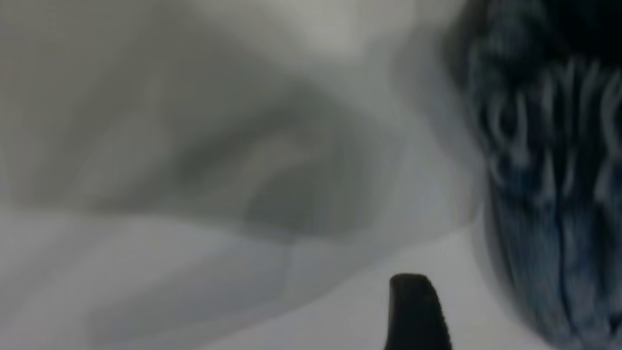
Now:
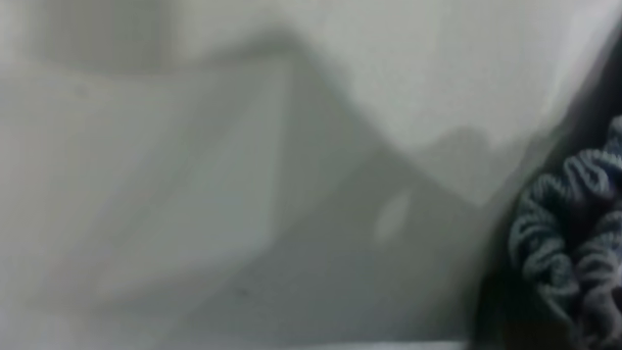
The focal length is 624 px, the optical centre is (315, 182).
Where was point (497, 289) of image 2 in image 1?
on the gripper
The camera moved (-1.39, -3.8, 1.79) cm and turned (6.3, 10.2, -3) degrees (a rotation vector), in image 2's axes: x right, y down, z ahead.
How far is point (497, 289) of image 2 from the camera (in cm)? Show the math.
Same point in image 1: it moves with the camera, so can't triangulate
Depth by eye ~ 12.0 cm
